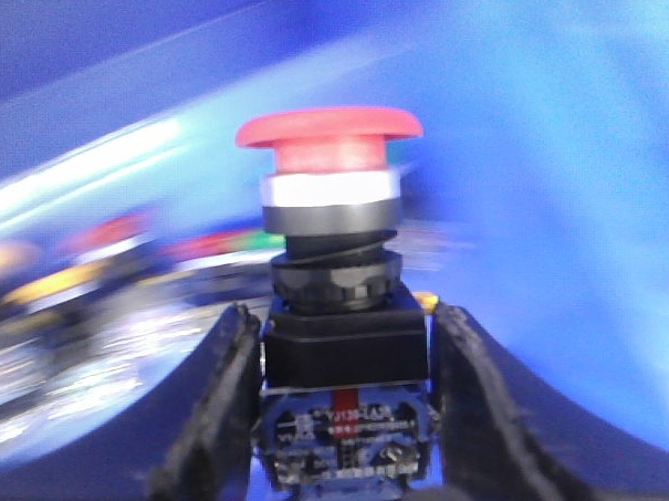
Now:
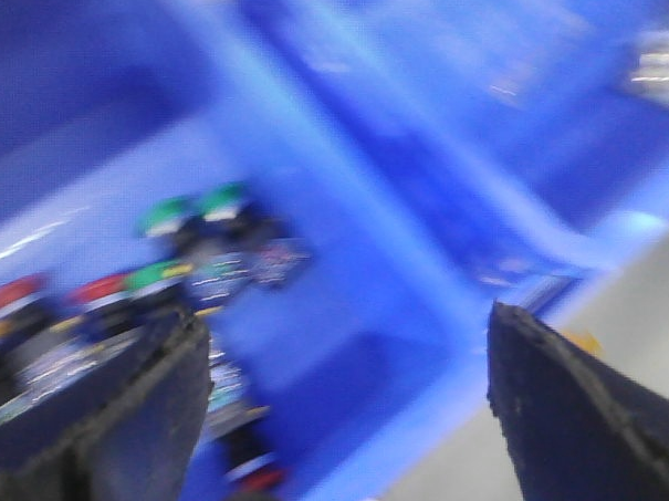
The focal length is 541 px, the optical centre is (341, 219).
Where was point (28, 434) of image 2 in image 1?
on the gripper
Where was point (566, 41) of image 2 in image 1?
out of view
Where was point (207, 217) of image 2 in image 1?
hidden
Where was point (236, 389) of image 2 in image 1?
hidden
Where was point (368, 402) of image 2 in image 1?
hidden
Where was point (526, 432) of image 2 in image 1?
on the gripper
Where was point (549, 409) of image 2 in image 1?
on the gripper
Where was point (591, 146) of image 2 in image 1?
out of view
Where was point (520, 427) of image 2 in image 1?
on the gripper
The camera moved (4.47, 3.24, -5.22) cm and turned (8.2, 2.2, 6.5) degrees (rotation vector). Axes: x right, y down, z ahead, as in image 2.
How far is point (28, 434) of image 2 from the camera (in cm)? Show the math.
Same point in image 1: it moves with the camera, so can't triangulate
Depth by eye ≈ 6.7 cm
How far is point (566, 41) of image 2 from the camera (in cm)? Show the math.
Same point in image 1: out of view, so can't triangulate
Depth by eye ≈ 49.5 cm
